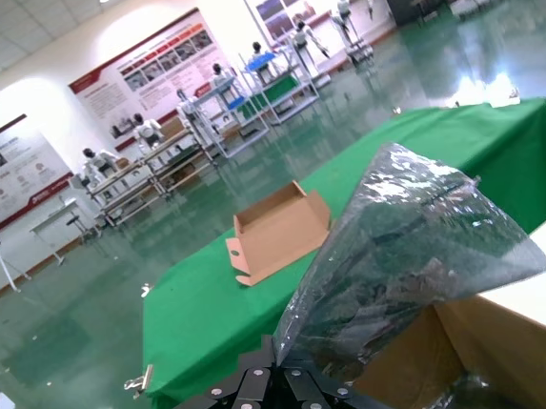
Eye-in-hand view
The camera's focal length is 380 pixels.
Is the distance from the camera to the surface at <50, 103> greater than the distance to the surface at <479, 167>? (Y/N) Y
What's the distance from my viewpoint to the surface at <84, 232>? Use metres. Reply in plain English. The camera sees the surface at <84, 232> at a depth of 7.22 meters.
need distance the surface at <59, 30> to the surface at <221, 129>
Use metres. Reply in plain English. The Euclidean distance from the surface at <59, 30> to the surface at <221, 129> measures 3.53 meters.
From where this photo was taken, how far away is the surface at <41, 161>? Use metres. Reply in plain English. Along the camera's viewing axis, the surface at <41, 161> is 7.16 meters out.
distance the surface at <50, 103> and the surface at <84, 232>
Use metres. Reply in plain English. distance from the surface at <50, 103> to the surface at <84, 232> is roughly 2.61 meters
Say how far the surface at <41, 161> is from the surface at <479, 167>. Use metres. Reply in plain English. The distance separating the surface at <41, 161> and the surface at <479, 167> is roughly 8.08 meters.
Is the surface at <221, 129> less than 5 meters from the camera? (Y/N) N
